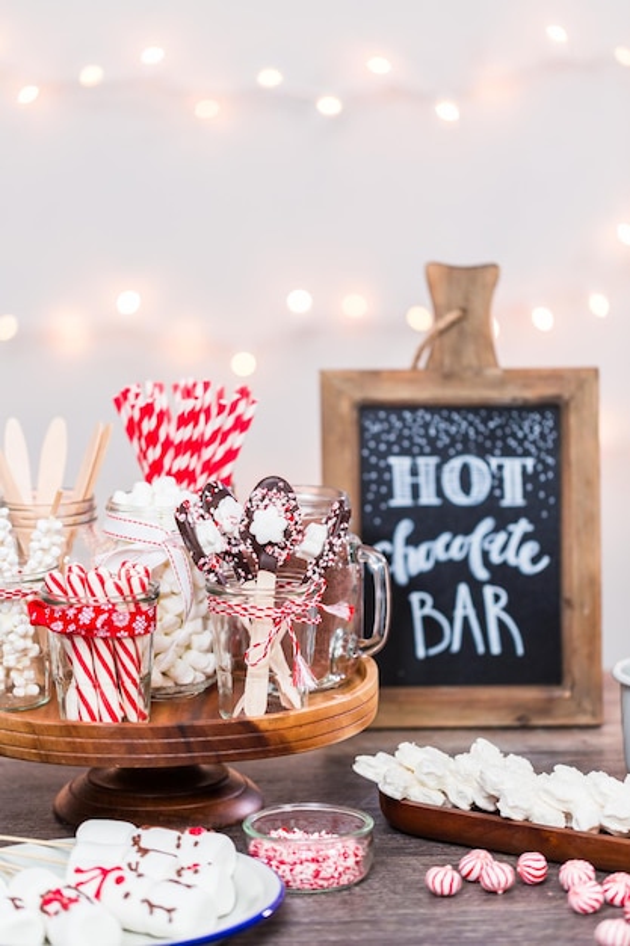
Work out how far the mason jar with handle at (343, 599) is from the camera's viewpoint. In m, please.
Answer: 1.429 metres
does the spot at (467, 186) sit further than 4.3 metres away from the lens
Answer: no
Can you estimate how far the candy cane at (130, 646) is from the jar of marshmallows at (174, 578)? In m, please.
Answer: 0.082 metres
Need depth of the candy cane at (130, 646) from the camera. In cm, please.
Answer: 129.6 centimetres
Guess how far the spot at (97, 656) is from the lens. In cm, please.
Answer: 129.0 centimetres
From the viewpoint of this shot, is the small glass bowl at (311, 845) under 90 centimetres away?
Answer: no
